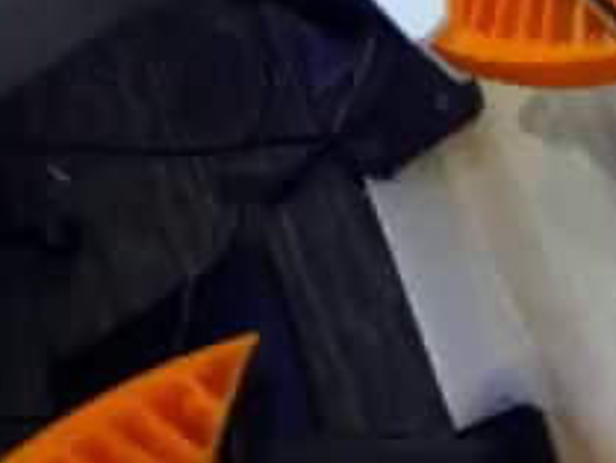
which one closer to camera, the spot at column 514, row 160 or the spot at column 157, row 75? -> The spot at column 514, row 160
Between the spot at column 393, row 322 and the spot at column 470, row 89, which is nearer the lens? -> The spot at column 470, row 89
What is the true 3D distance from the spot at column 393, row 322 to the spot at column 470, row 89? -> About 38.9in
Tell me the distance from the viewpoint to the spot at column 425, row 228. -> About 19.8in
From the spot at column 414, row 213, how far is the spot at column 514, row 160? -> About 2.2in
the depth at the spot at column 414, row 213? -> About 20.1in
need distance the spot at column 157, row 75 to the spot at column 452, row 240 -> About 56.0in
